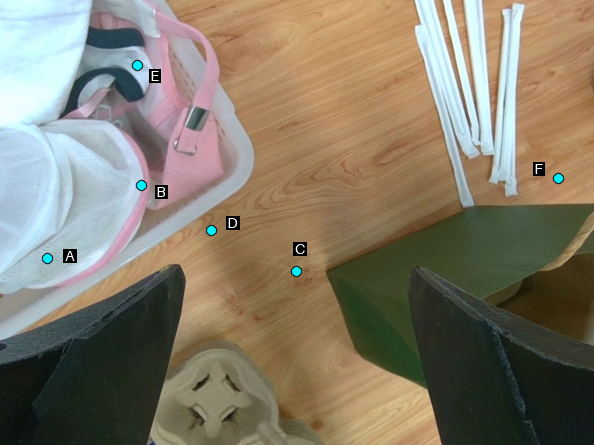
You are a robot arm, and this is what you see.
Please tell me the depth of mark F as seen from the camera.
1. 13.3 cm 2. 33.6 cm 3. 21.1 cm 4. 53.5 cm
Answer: 4
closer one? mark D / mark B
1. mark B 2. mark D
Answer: 1
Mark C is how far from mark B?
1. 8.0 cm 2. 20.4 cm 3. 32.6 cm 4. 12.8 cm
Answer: 2
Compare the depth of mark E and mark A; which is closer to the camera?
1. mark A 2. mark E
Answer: 1
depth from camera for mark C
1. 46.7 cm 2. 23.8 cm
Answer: 1
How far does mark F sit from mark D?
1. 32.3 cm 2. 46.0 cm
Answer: 2
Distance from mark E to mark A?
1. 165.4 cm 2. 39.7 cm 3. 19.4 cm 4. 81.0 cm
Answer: 3
